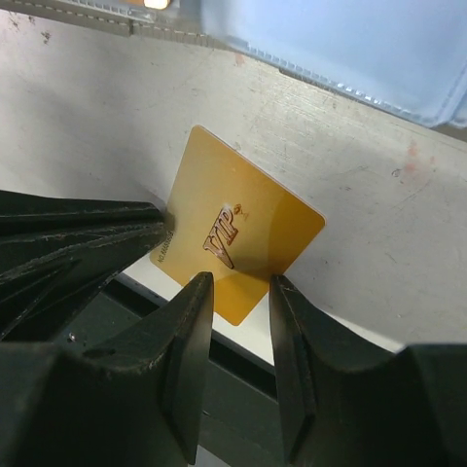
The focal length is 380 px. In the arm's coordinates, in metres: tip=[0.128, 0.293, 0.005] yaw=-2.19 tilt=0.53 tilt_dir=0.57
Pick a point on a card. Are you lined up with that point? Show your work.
Card: at (241, 228)
Spot straight below the gripper: (249, 270)
Gap right in the image ~ -0.004 m
Gap up in the image ~ 0.021 m
Image right, in the arm's axes = (cos(yaw), sin(yaw)) = (cos(-2.19), sin(-2.19)) = (-0.580, -0.814)
Image up, in the arm's axes = (-sin(yaw), cos(yaw)) = (0.814, -0.580)
Move = gap right * image right + gap up * image up = -0.004 * (-0.580, -0.814) + 0.021 * (0.814, -0.580) = (0.019, -0.009) m
New position = tip + move = (0.128, 0.293) + (0.019, -0.009) = (0.147, 0.284) m
Length of the move = sqrt(0.019**2 + (-0.009)**2) = 0.021 m
Lined up (within 0.02 m)? 0.021 >= 0.02, so no
